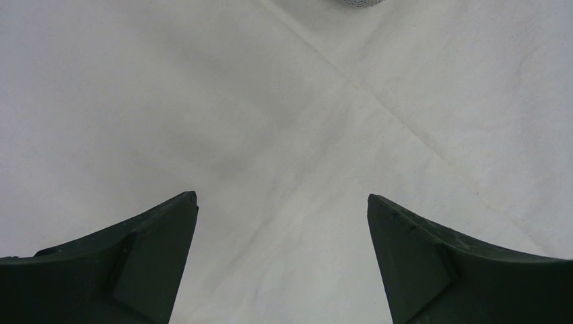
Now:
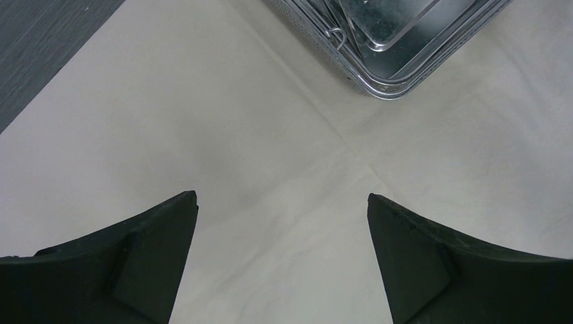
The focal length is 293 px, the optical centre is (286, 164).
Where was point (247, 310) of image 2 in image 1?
[263, 286]
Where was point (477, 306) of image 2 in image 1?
on the gripper
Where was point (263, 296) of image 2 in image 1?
[278, 268]
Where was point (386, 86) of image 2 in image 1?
out of view
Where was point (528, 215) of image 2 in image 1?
[571, 124]
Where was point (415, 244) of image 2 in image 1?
on the gripper
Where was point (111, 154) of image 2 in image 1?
[65, 139]
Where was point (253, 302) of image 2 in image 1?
[268, 277]
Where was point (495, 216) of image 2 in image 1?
[531, 132]
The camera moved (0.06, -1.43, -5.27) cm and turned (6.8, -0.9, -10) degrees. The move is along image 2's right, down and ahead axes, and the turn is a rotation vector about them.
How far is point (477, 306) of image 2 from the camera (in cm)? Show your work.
In image 1: it moves with the camera, so can't triangulate
Estimated depth ≈ 6.5 cm
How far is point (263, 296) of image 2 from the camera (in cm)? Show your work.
In image 1: (278, 268)
Lens distortion: small
Without the rotation = (278, 268) rotated by (-6.8, 0.9, 10) degrees = (260, 306)
Parallax in y = 306 - 296 = 10 px
Pixels from centre = 306 - 164 = 142 px
Depth = (focal length * move down - pixels from centre * move ahead) / parallax = (293 * (-1.43) - 142 * (-5.27)) / 10 = (-418.99 - (-748.34)) / 10 = 329.35 / 10 = 32.9 cm
